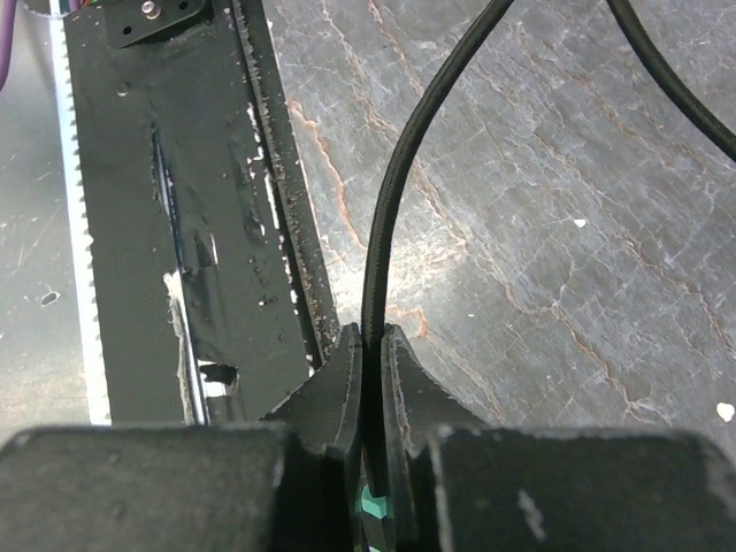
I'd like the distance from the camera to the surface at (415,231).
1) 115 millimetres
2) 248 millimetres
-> 2)
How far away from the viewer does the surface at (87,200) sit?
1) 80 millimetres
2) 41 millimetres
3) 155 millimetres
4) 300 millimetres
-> 4)
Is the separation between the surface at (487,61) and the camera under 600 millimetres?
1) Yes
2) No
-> 1)
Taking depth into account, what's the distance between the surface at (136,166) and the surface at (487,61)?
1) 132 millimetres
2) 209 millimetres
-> 2)
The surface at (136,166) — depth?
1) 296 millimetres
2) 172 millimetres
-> 1)
